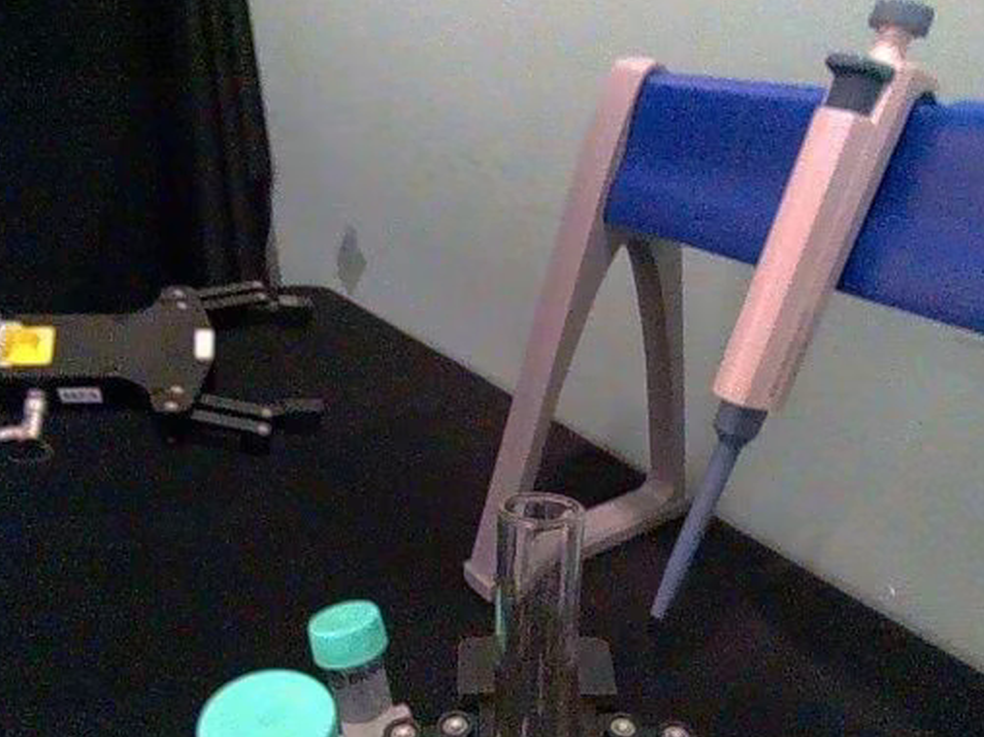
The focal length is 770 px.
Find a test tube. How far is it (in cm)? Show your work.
Pixel: (523, 621)
Edge pixels: (498, 653), (577, 655)
Span in pixels = √((577 - 498)² + (655 - 653)²) = 79 px
Actual span ≈ 1.5 cm
Distance = focal length × actual span / span in pixels = 770 × 1.5 / 79 = 14.6 cm
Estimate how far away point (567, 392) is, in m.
0.596
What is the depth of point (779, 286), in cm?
25.5
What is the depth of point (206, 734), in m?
0.184
